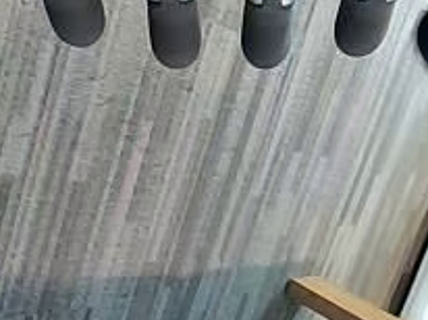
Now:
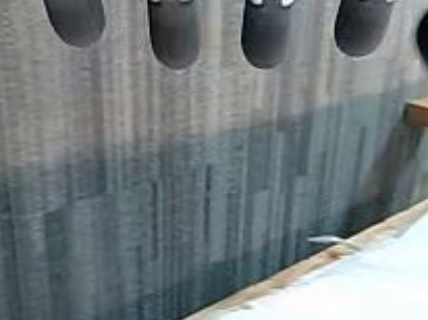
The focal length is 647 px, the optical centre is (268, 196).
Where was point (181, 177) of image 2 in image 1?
[59, 316]
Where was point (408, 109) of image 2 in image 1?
[289, 284]
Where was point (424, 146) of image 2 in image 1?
out of view
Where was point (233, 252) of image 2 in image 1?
out of view
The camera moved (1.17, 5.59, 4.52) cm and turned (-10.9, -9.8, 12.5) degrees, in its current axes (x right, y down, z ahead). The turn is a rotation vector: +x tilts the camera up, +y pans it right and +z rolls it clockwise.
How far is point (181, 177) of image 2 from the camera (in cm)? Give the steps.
Match in image 1: (59, 316)
Lens distortion: small
Without the rotation = (59, 316) rotated by (10.9, 9.8, -12.5) degrees = (194, 218)
Parallax in y = 218 - 177 = 41 px
Pixels from centre = 218 - 196 = 22 px
Depth = (focal length * move down - pixels from centre * move ahead) / parallax = (647 * 5.59 - 22 * 4.52) / 41 = (3616.73 - 99.44) / 41 = 3517.29 / 41 = 85.8 cm
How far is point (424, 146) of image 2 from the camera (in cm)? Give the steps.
Match in image 1: out of view, so can't triangulate
Estimated depth: about 129.0 cm
